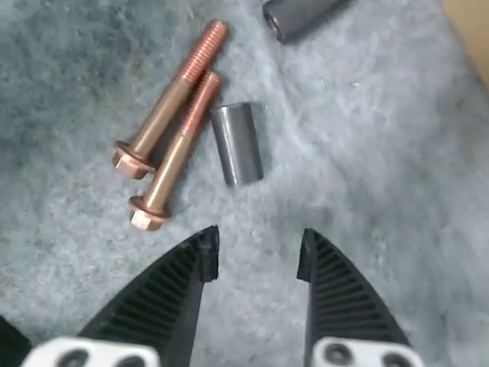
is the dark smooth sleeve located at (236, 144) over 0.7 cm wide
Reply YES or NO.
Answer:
YES
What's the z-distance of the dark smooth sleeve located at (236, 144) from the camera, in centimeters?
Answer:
~14.9 cm
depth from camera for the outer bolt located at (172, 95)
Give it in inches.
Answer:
~5.8 in
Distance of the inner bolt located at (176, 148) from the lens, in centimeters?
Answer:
~15.3 cm
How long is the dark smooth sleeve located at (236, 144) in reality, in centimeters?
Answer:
~3.5 cm
